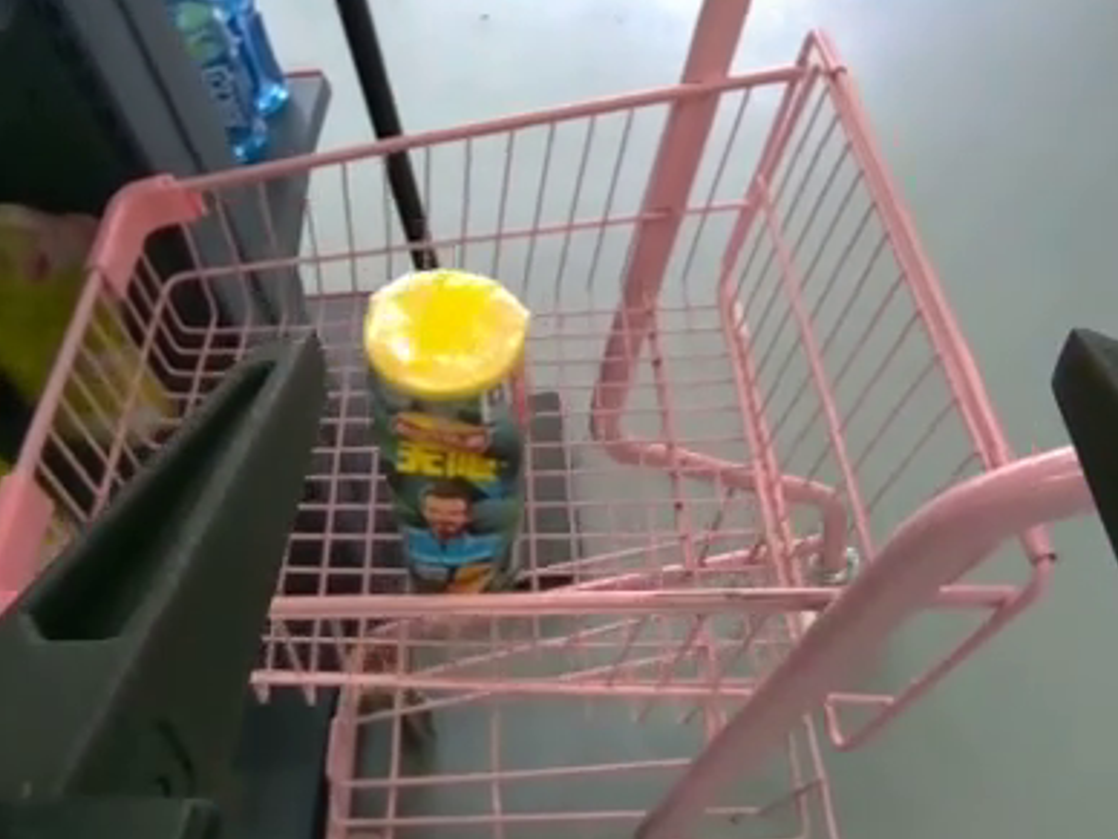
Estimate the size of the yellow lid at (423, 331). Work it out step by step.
Actual size ≈ 6.5 cm
Endpoints: (367, 322), (524, 348)
Size in pixels = √((524 − 367)² + (348 − 322)²) = 159 px
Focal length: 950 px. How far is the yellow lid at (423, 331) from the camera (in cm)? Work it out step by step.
Distance from the camera = focal length × actual size / size in pixels = 950 × 6.5 / 159 = 38.8 cm
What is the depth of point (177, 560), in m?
0.083
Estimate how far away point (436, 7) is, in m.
2.223
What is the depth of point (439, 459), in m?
0.441
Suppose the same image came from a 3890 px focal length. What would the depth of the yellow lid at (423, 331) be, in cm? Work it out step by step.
Distance from the camera = focal length × actual size / size in pixels = 3890 × 6.5 / 159 = 159.0 cm
